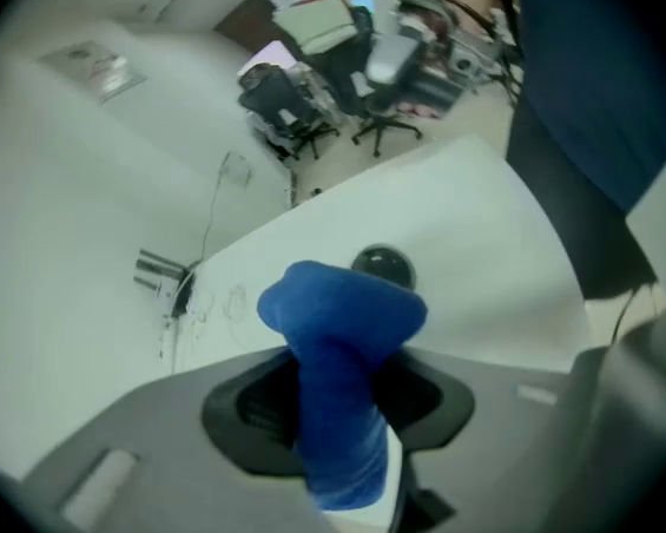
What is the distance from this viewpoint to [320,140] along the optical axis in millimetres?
1636

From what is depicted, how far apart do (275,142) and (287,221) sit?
1.605 meters

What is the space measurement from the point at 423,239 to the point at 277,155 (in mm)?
1955

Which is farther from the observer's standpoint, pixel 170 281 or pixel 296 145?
pixel 296 145

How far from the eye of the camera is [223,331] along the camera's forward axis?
38.2 centimetres

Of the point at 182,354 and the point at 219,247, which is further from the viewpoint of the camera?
the point at 219,247

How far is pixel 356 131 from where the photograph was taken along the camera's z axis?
1400 mm

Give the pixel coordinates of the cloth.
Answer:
(340, 313)

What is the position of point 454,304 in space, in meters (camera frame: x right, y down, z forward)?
(0.147, 0.048, 0.191)

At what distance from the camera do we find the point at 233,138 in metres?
1.018

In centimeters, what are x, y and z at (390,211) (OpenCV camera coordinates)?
(9.4, -8.8, 27.2)

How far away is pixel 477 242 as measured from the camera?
19.5 cm

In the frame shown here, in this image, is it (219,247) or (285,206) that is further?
(285,206)

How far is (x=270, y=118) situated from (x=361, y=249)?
171.7 centimetres

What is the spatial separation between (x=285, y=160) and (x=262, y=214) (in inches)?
44.68

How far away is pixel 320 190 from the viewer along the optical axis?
1361 mm

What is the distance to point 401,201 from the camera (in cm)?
26.8

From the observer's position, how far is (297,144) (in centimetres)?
163.6
